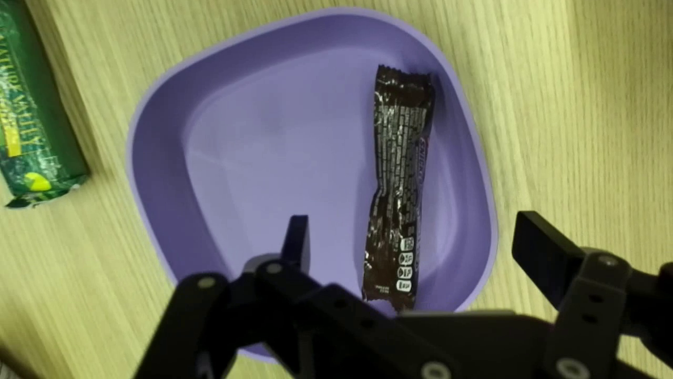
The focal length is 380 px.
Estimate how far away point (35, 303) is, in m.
0.269
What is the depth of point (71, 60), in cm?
22.4
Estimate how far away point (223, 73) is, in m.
0.209
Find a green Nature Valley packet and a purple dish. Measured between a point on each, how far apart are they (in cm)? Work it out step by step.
Green Nature Valley packet: at (37, 110), depth ≈ 21.3 cm
Purple dish: at (278, 152), depth ≈ 22.7 cm
Difference in the image plane ≈ 13.3 cm
Depth difference = 22.7 - 21.3 = 1.4 cm
Distance = √(difference in the image plane² + depth difference²) = √(13.3² + 1.4²) = 13.4 cm
